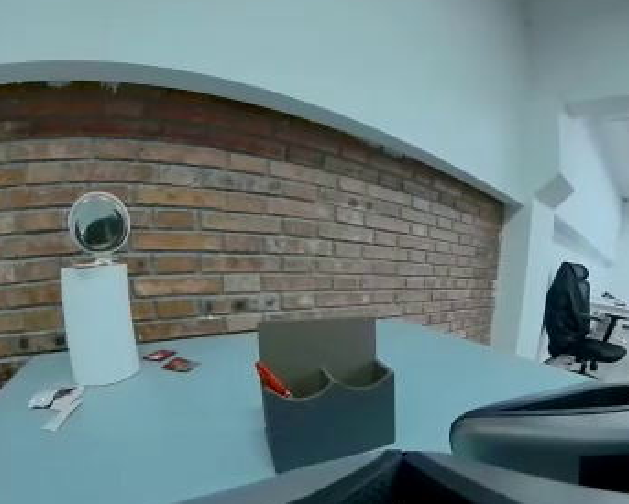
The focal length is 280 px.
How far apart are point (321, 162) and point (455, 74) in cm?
73.8

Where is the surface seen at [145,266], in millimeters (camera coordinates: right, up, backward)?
(-433, -21, -705)

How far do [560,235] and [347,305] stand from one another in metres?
2.334

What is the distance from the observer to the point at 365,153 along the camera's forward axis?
0.998 meters

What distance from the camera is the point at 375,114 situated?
858 millimetres

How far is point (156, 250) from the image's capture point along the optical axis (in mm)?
718

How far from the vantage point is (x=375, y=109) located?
858 millimetres

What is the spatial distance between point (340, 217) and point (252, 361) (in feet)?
1.843

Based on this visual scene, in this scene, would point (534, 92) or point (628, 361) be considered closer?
point (534, 92)

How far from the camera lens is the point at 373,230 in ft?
3.337

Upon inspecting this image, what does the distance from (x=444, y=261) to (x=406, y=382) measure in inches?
34.69

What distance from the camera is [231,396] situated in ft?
1.396

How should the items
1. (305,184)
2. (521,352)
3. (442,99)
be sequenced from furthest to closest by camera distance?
(521,352) > (442,99) > (305,184)

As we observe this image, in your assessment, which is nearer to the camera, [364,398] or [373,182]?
[364,398]

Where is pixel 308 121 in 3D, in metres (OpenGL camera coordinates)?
(-0.030, 0.416, -0.902)

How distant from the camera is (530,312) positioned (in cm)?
131.5

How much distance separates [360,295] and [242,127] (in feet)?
2.157

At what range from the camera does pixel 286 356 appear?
0.314 meters

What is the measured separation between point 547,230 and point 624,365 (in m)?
2.511

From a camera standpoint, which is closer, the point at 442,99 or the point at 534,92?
the point at 442,99

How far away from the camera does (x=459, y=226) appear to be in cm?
124.6

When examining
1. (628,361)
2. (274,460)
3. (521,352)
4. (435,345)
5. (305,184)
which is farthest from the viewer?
(628,361)

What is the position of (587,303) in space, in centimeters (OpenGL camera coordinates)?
(229.5, -31.5, -160.1)
